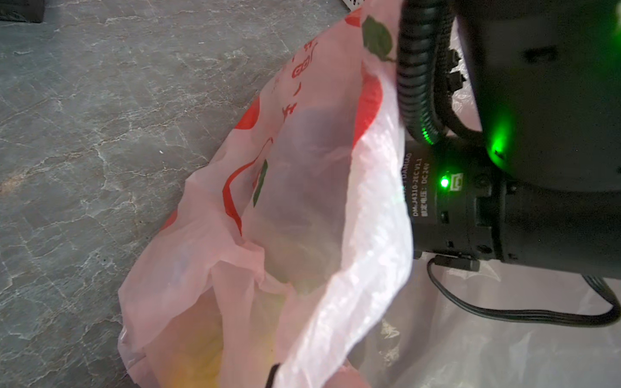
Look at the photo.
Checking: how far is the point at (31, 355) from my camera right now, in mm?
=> Somewhere near 156 mm.
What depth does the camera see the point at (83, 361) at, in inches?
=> Around 6.4 in.
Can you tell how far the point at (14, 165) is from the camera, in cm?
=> Somewhere near 20.9 cm.
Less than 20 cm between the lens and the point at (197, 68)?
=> nope
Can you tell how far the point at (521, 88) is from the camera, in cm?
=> Estimated at 8.1 cm.
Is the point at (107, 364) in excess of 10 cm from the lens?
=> yep
